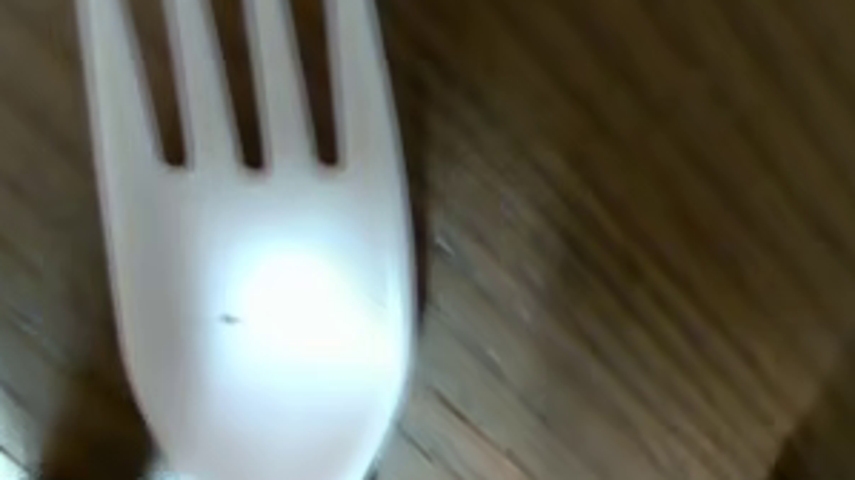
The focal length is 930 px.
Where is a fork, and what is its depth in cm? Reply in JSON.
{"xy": [258, 252], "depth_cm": 8.0}
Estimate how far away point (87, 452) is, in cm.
9.2
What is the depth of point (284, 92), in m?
0.08
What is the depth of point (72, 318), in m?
0.09
